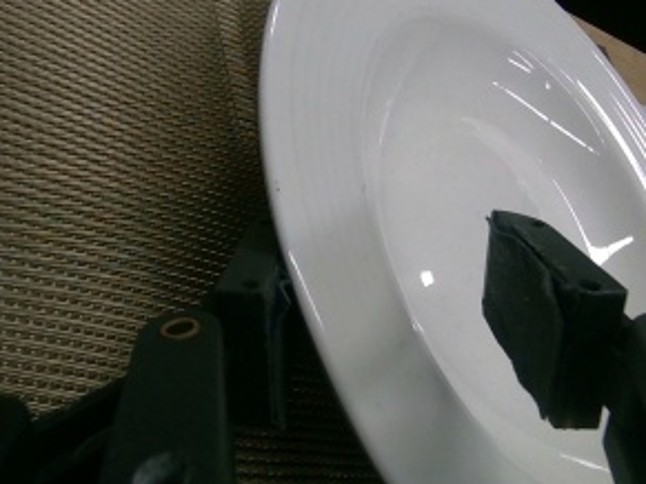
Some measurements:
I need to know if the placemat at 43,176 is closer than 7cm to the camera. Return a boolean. False
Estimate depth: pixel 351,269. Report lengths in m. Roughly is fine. 0.08m, roughly.
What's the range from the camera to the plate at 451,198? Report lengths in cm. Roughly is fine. It's about 16cm away.
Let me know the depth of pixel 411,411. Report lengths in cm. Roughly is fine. Pixel 411,411 sits about 7cm away.
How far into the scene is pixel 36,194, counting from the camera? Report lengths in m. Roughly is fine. Looks like 0.10m.
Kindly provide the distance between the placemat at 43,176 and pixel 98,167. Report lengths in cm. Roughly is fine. Estimated: 1cm.
